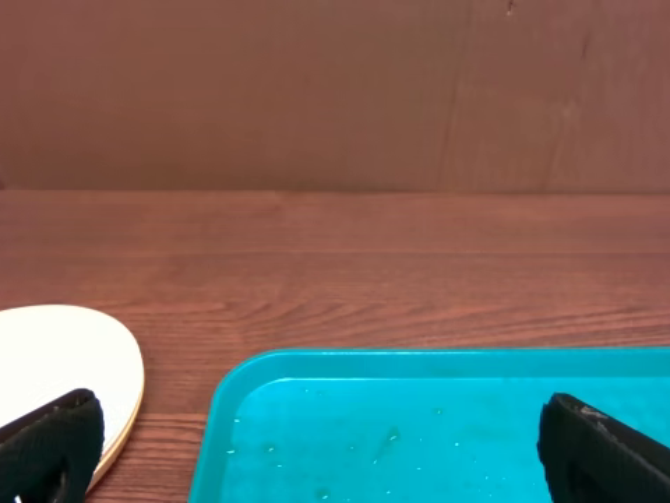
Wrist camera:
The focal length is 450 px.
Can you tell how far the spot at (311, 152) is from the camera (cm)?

58.8 cm.

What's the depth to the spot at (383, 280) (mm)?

439 mm.

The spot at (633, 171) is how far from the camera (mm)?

614 mm.

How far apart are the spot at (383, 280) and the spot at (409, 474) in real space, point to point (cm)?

20.6 cm.

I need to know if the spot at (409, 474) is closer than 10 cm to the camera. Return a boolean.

False

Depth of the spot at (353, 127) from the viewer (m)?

0.569 m.

